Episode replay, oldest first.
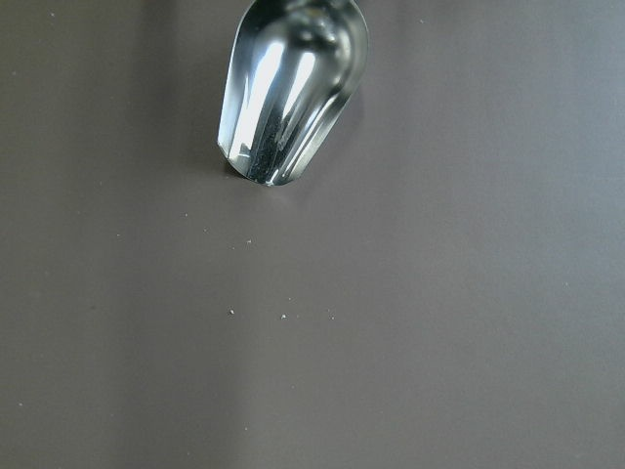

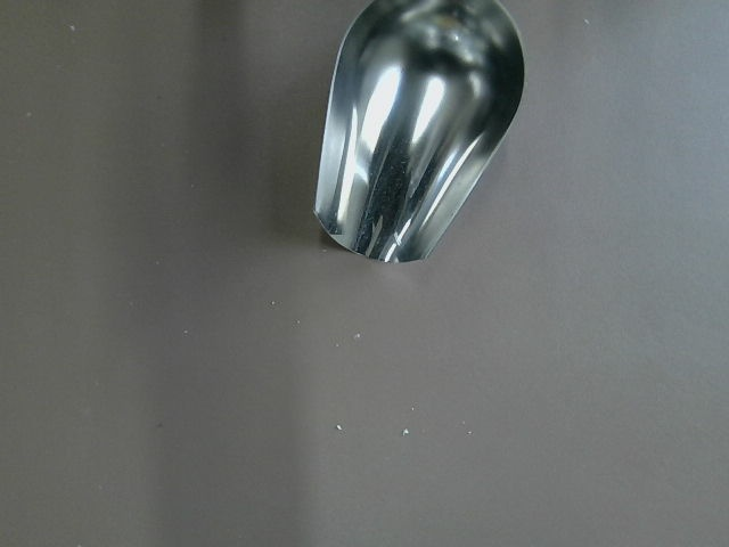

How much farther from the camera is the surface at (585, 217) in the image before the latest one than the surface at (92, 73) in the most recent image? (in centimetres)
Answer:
4.9 centimeters
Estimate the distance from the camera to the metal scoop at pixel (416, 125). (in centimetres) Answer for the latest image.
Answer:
29.0 centimeters
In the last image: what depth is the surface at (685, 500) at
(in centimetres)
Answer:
31.5 centimeters
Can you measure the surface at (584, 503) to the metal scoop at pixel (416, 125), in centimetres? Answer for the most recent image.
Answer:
24.3 centimeters
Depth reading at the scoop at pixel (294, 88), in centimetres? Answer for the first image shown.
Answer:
34.3 centimeters
